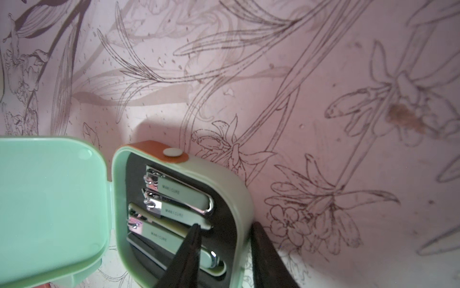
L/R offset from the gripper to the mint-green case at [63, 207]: Left: 12.3 cm
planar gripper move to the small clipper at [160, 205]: Left: 4.5 cm and up: 0.3 cm
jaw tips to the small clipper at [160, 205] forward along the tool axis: 1.6 cm
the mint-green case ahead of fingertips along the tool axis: 2.3 cm
